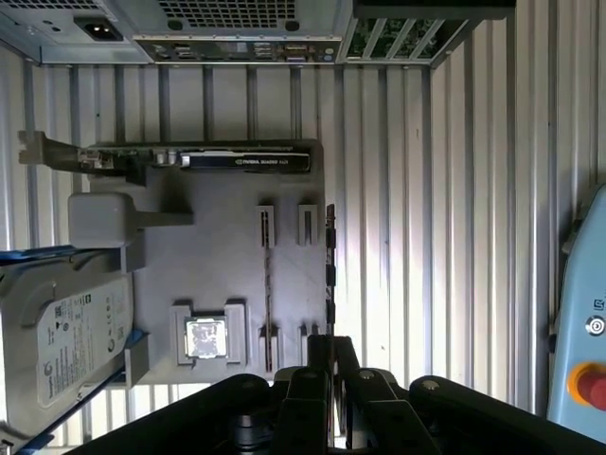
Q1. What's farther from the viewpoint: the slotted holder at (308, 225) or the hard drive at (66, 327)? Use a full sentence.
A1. Between the hard drive at (66, 327) and the slotted holder at (308, 225), the one that lies farther from the camera is the slotted holder.

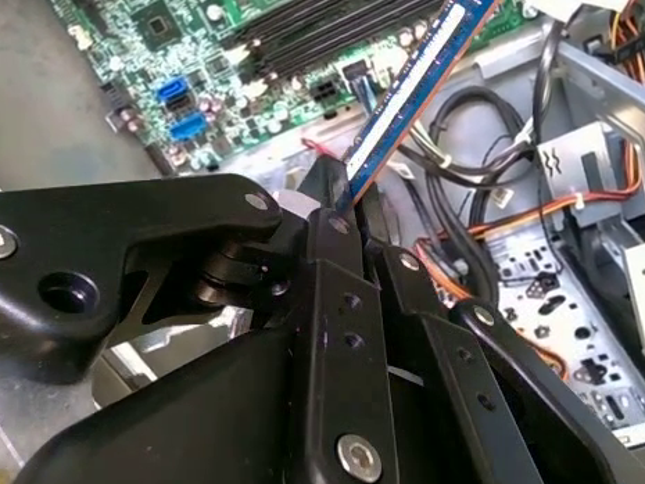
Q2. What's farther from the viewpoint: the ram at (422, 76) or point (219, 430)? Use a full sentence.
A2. Between point (219, 430) and the ram at (422, 76), the one that lies farther from the camera is the ram at (422, 76).

